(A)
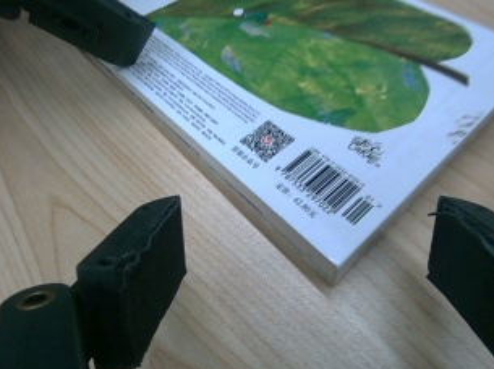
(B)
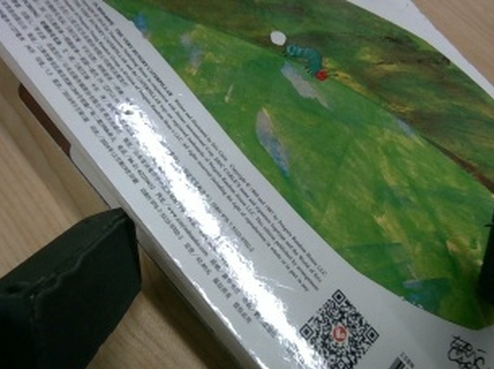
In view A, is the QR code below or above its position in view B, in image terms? above
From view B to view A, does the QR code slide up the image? yes
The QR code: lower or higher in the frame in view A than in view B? higher
